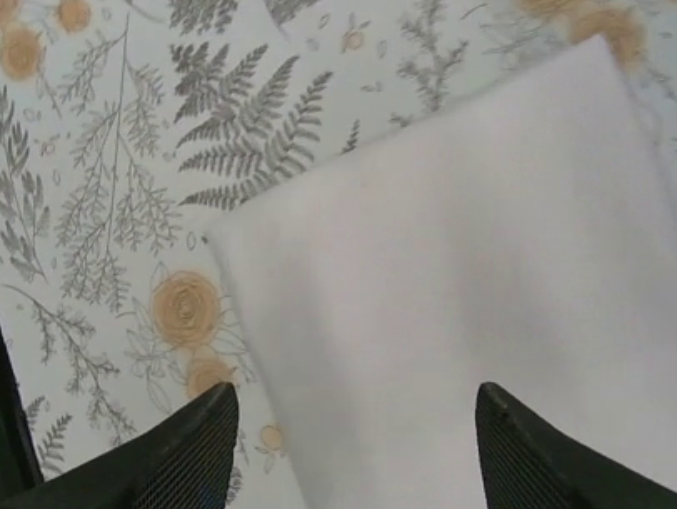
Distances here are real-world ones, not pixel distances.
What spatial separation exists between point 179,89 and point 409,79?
0.121 meters

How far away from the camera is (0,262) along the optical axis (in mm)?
376

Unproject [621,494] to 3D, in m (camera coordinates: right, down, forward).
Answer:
(0.037, 0.031, 0.081)

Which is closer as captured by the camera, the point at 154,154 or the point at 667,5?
the point at 667,5

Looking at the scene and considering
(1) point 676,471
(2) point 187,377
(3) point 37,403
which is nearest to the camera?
(1) point 676,471

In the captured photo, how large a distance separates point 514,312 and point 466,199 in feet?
0.187

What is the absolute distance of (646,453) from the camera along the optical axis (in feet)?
0.906

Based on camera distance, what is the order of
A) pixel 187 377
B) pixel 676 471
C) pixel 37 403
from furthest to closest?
pixel 37 403 → pixel 187 377 → pixel 676 471

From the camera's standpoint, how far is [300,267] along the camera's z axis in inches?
12.82

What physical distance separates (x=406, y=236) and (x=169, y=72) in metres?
0.153

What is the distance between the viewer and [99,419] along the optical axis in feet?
1.157

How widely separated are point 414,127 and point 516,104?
0.155 ft

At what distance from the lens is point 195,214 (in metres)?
0.344

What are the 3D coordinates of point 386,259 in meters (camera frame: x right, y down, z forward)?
(0.023, 0.003, 0.314)

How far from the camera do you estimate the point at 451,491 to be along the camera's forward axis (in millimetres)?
298

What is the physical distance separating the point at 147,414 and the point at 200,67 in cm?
18.3

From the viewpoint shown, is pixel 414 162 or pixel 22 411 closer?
pixel 414 162

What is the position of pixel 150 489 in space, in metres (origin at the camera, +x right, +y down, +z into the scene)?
(-0.025, 0.032, 0.087)

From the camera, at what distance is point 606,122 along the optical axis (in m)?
0.291

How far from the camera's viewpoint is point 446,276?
0.306 meters

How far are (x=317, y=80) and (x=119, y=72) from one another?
0.112m

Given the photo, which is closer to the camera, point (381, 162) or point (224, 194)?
point (381, 162)

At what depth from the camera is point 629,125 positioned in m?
0.288
